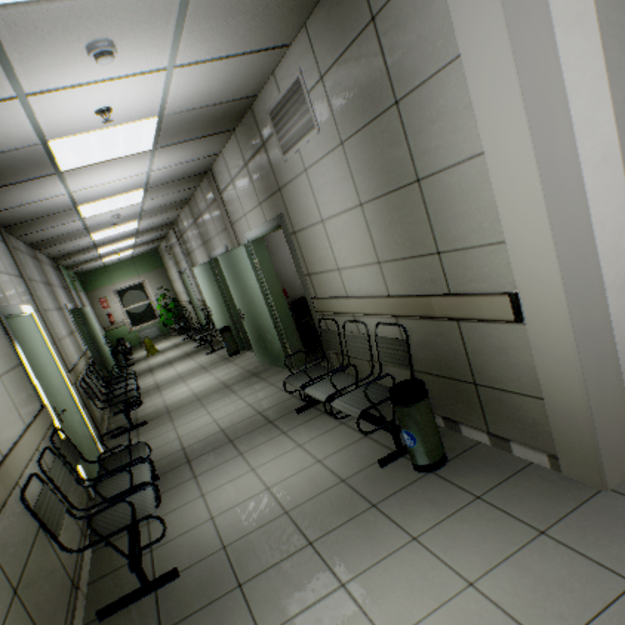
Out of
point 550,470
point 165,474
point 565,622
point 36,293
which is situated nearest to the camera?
point 565,622

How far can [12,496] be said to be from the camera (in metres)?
2.92

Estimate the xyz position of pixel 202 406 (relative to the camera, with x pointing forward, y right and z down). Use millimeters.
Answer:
(7185, -1664, 1460)

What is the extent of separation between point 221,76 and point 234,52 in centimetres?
40

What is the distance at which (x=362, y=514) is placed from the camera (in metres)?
3.10

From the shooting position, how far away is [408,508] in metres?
2.99

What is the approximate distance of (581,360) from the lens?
95.2 inches

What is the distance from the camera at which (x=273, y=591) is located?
2.67 meters

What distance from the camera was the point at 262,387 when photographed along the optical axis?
23.2ft

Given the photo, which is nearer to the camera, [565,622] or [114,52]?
[565,622]

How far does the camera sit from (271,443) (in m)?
4.85

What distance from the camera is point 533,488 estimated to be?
2.76 meters

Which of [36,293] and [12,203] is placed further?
[36,293]

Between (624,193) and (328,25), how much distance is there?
7.35ft

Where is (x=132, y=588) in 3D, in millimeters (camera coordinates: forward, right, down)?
(3184, -1241, 1923)

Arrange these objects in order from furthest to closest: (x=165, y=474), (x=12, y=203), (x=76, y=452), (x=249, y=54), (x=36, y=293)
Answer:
(x=36, y=293) → (x=12, y=203) → (x=165, y=474) → (x=76, y=452) → (x=249, y=54)

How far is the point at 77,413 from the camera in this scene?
6.03 m

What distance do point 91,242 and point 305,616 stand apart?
401 inches

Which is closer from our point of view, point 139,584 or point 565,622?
point 565,622

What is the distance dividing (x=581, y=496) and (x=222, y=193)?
6356 mm

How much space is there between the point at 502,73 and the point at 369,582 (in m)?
2.65

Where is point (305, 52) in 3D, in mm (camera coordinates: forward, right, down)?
(3832, -40, -1981)

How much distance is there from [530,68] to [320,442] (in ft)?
11.1
